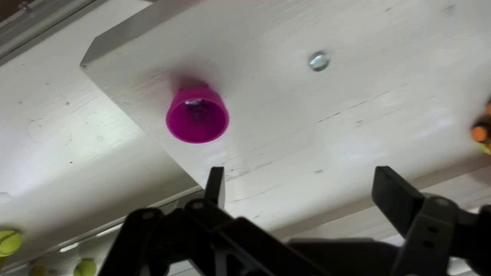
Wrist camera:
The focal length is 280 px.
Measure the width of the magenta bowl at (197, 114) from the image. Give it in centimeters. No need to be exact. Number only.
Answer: 5
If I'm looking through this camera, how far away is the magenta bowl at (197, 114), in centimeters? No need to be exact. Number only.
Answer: 28
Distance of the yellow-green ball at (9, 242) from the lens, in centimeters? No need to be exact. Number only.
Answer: 71
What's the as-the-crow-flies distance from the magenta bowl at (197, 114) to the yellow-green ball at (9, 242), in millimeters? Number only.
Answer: 750
